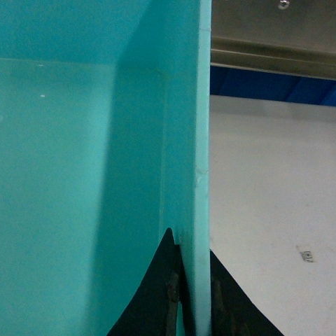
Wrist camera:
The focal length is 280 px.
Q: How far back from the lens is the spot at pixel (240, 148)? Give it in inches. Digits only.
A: 15.0
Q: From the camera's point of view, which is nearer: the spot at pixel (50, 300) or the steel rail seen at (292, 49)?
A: spot at pixel (50, 300)
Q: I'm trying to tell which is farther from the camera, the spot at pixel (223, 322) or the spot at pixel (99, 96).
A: spot at pixel (99, 96)
